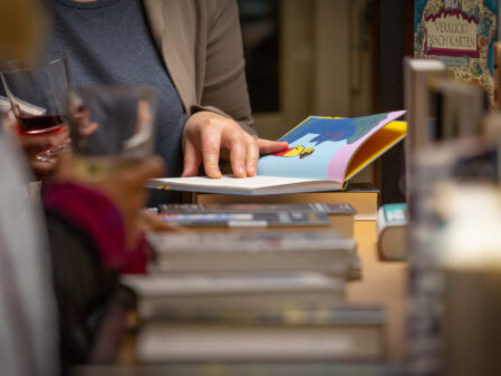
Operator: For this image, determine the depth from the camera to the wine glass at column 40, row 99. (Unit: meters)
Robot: Its depth is about 1.303 m.
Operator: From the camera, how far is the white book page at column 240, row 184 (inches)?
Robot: The depth is 58.4 in.
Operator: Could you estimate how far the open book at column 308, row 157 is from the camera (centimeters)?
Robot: 157.5 cm.
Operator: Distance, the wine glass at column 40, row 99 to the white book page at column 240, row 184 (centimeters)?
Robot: Around 29.7 cm.
